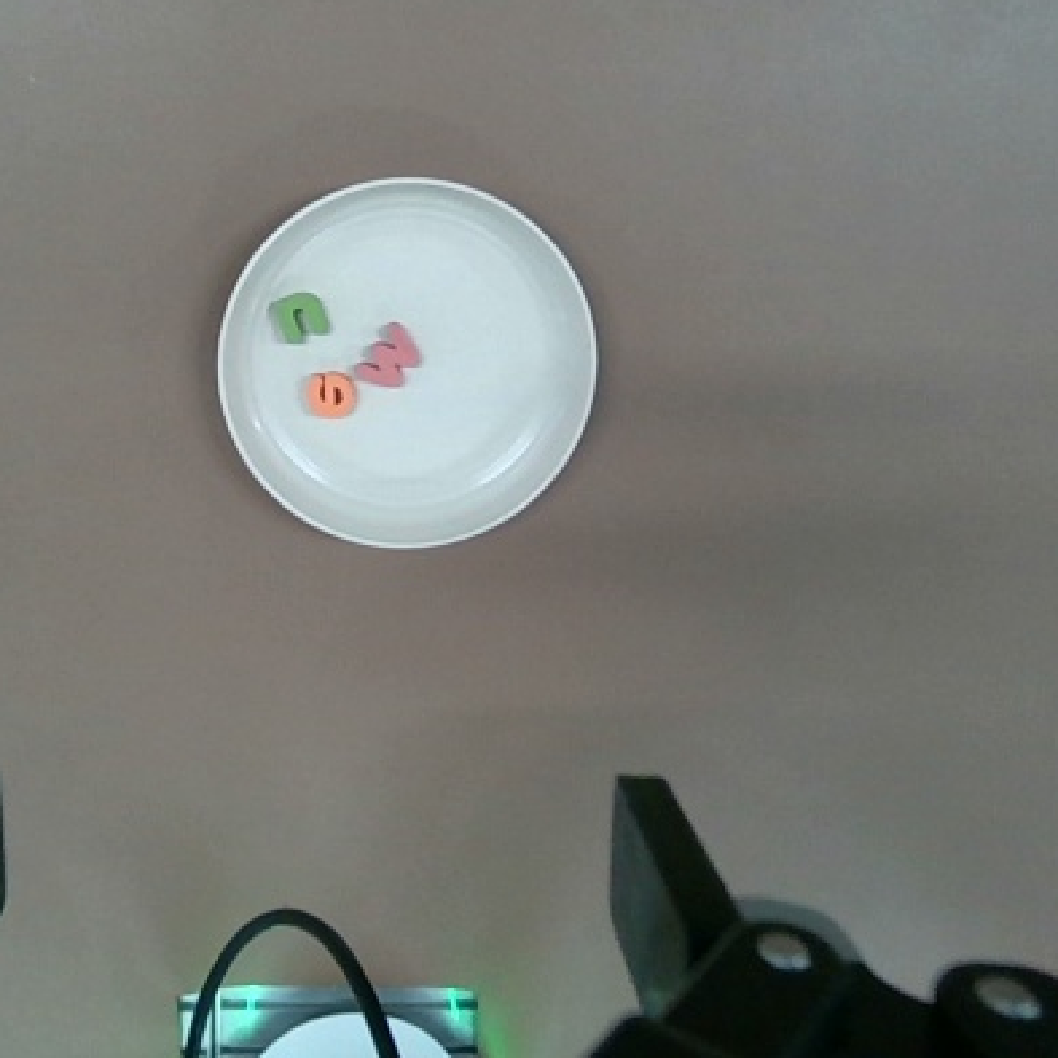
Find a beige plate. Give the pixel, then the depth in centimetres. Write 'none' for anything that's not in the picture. 514,471, 57.0 centimeters
